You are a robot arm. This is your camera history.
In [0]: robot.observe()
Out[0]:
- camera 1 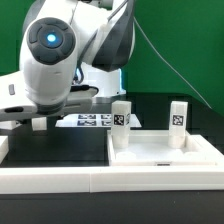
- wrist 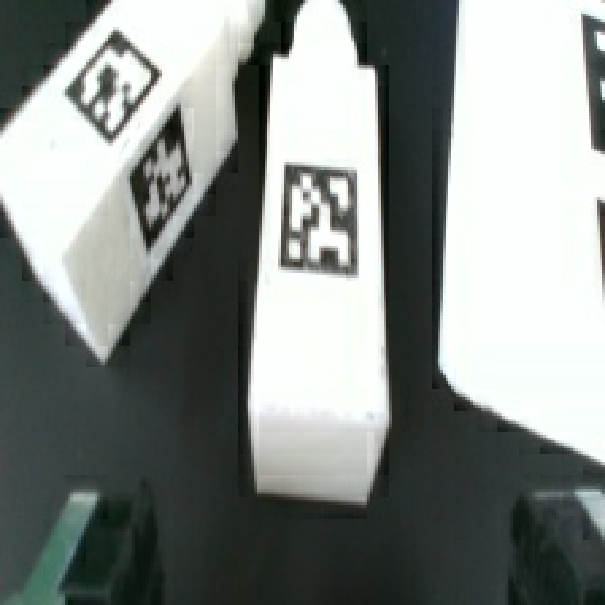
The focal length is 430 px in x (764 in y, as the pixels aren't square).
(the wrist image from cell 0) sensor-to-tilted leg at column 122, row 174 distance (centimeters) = 11.5
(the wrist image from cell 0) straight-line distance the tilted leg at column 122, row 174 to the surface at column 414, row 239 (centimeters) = 9.3
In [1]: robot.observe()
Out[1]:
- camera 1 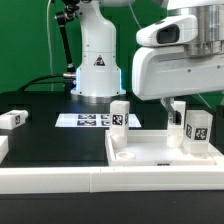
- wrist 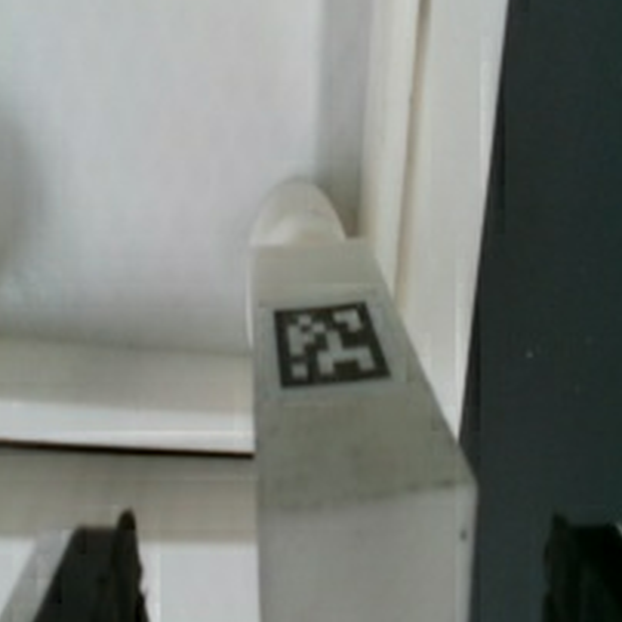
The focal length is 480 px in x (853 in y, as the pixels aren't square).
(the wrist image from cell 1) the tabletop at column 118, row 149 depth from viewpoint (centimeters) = 15.3
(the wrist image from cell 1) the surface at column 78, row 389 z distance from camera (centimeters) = 14.6
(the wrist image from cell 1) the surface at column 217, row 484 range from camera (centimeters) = 16.1
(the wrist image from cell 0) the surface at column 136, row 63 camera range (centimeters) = 12.6
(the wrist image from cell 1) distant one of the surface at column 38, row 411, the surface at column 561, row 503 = surface at column 561, row 503
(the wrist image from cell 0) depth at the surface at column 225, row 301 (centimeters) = 13.7
